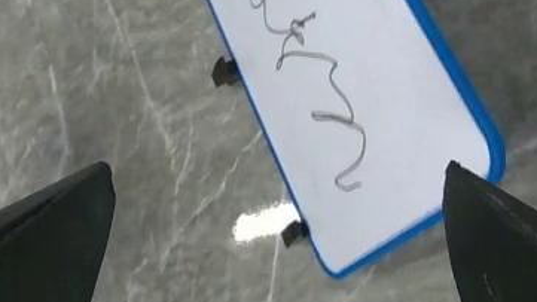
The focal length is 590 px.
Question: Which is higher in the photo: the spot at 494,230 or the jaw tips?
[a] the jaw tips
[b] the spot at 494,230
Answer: a

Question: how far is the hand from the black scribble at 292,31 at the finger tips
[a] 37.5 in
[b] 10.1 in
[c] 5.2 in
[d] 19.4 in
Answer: b

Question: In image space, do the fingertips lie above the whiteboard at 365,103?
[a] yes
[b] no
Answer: b

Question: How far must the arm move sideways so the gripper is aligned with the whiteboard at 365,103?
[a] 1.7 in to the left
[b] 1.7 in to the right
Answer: b

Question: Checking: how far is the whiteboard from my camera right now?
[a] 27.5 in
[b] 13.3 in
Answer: b

